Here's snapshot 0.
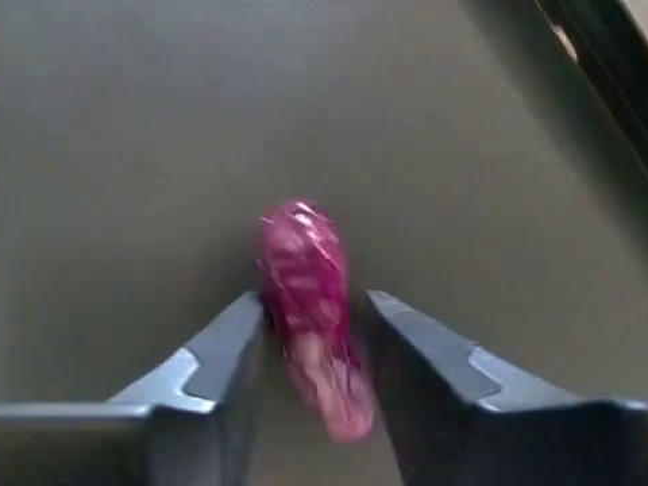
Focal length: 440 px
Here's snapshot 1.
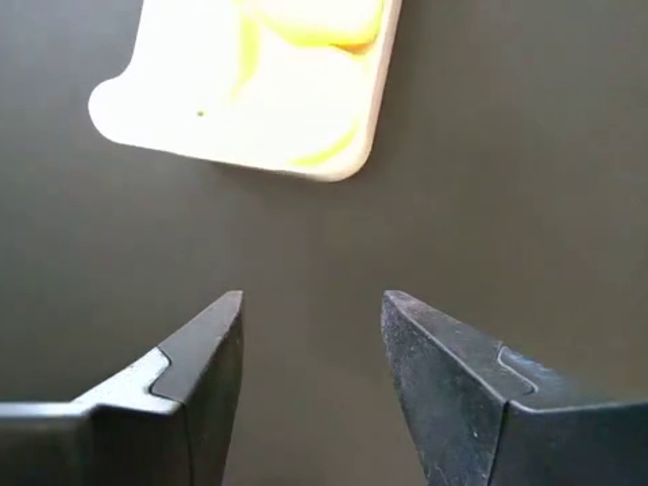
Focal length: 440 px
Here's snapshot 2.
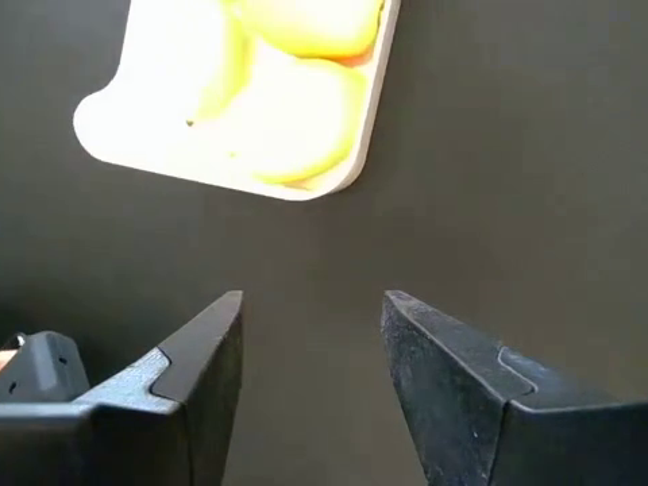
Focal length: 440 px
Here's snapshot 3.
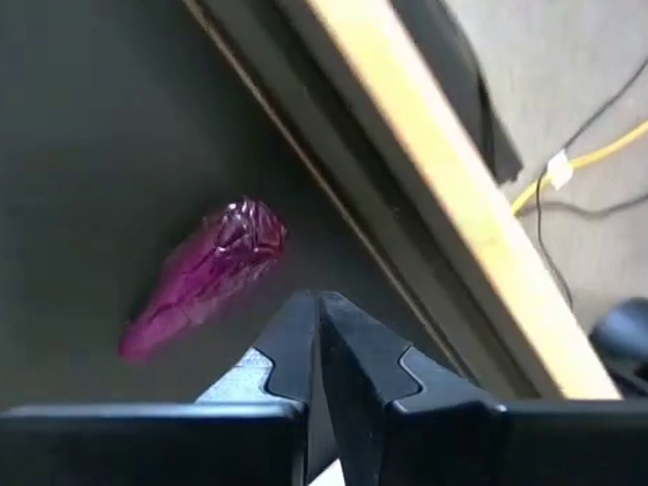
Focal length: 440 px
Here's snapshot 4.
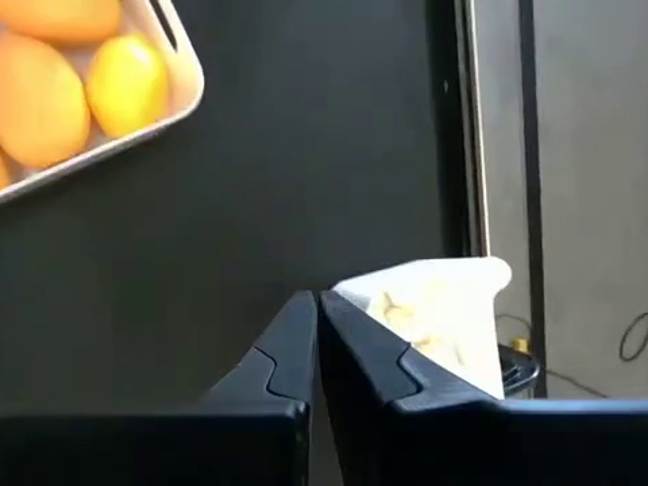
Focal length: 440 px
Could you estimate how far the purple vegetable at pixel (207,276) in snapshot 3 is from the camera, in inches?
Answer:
4.9
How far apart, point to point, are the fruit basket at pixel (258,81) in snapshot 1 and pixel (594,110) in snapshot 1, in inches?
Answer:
7.0
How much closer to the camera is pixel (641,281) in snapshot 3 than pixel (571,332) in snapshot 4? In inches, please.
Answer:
19.5
